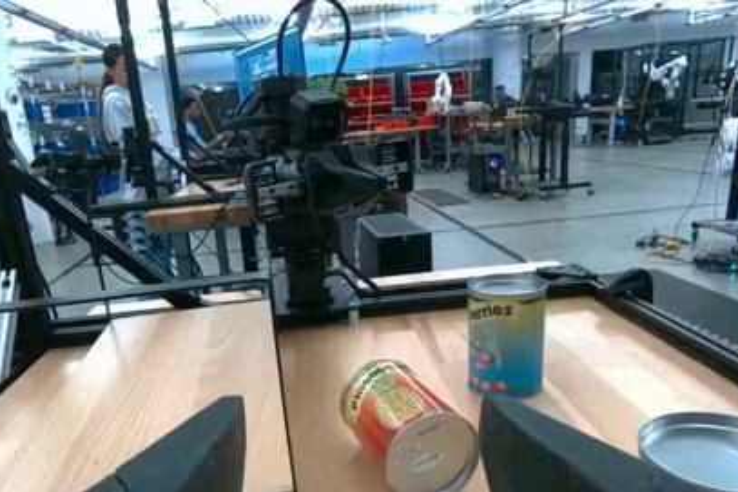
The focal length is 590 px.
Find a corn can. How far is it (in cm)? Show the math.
Location: (506, 296)
Opposite edges: (468, 335), (543, 335)
Apparent span = 543 - 468 = 75 px
True span ≈ 6.2 cm
Distance = focal length × true span / apparent span = 590 × 6.2 / 75 = 48.8 cm
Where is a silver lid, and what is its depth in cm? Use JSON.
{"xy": [728, 452], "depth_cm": 25.9}
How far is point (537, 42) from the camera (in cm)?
514.4
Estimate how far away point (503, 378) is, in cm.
51.0
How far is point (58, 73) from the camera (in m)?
4.502
